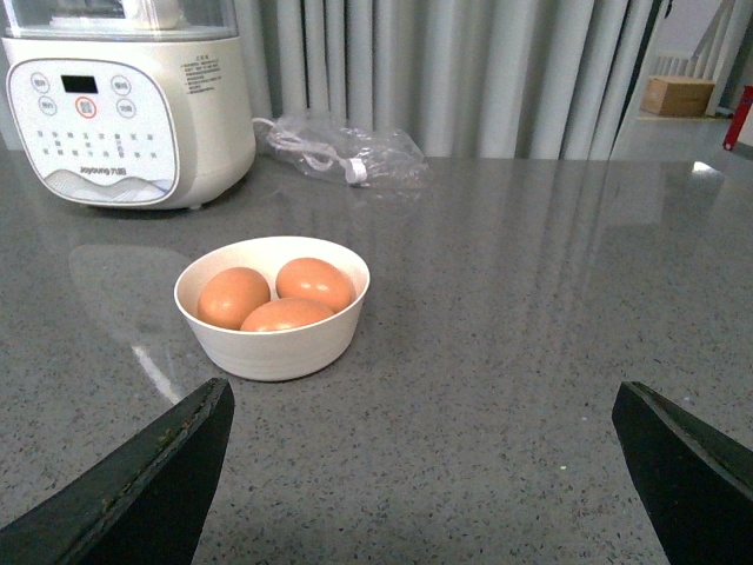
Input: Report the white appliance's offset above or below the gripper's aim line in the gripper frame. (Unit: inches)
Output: Up: 0.7 inches
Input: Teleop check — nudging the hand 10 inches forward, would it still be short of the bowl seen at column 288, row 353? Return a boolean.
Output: False
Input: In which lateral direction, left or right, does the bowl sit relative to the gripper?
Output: Left
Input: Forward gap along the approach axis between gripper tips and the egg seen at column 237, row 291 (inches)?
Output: ~6.9 inches
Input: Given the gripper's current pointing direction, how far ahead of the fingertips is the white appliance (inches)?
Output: ~14.3 inches
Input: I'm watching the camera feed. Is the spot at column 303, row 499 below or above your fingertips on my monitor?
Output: Below
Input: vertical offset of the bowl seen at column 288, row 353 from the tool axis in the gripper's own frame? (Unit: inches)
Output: Down: 3.6 inches
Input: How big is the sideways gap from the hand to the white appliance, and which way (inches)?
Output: Left: 8.9 inches
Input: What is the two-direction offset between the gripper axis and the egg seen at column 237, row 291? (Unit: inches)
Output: Left: 3.8 inches and down: 3.0 inches
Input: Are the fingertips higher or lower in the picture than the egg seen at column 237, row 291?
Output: Lower
